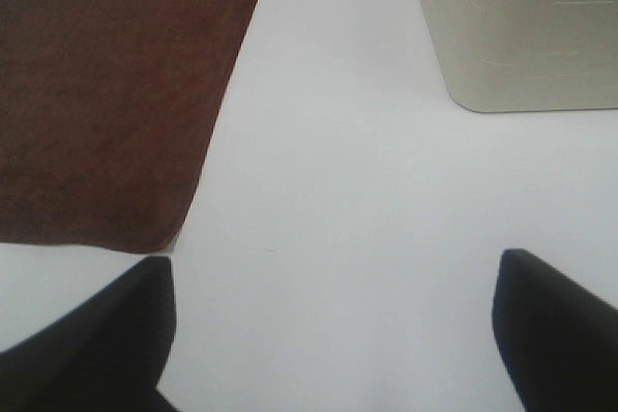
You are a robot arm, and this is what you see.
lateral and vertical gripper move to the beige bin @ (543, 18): 6 inches right, 1 inch up
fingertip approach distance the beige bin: 11 inches
